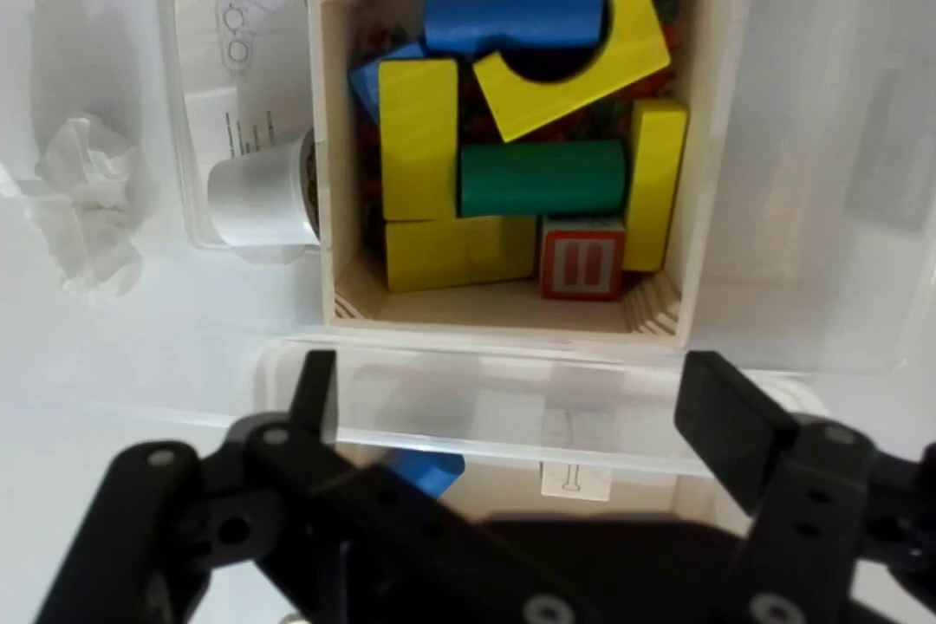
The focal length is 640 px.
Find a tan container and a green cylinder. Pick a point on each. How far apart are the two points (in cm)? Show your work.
Tan container: at (497, 494), depth ≈ 34.4 cm
Green cylinder: at (542, 178), depth ≈ 24.1 cm
Difference in the image plane ≈ 14.9 cm
Depth difference = 34.4 - 24.1 = 10.3 cm
Total distance = √(difference in the image plane² + depth difference²) = √(14.9² + 10.3²) = 18.1 cm
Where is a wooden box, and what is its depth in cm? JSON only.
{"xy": [701, 208], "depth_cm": 21.0}
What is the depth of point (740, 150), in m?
0.260
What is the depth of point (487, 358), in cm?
30.2
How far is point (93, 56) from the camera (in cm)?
29.8
